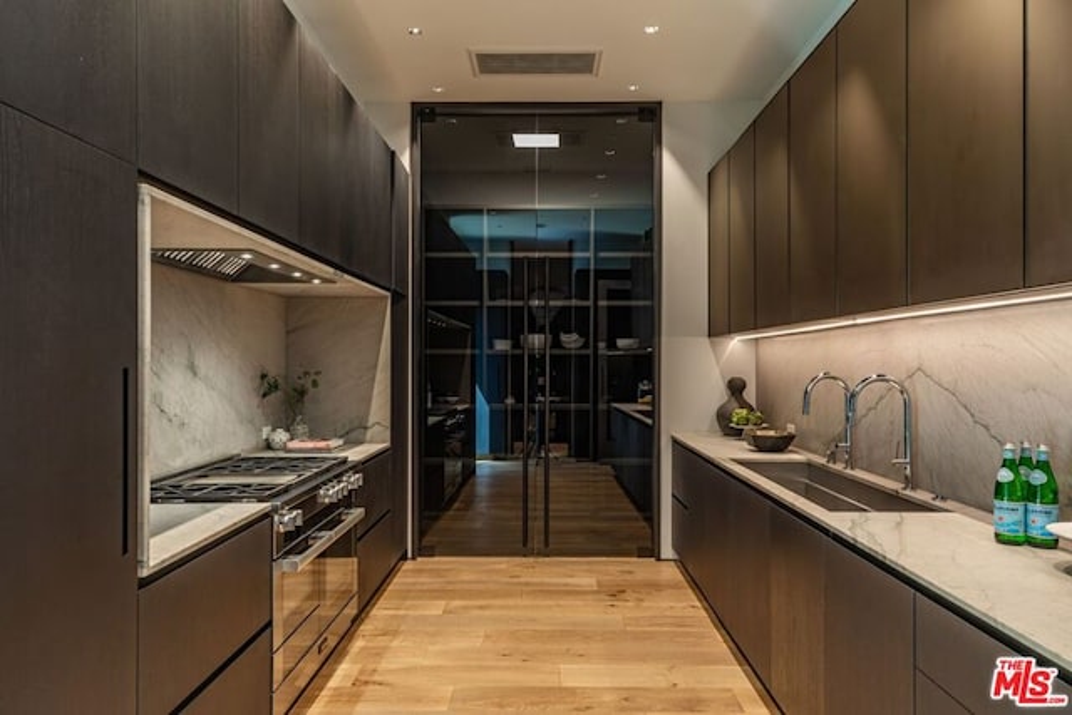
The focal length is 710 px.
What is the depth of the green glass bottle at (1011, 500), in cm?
177.9
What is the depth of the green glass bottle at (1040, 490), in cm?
172.6
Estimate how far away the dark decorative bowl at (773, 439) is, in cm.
368.2
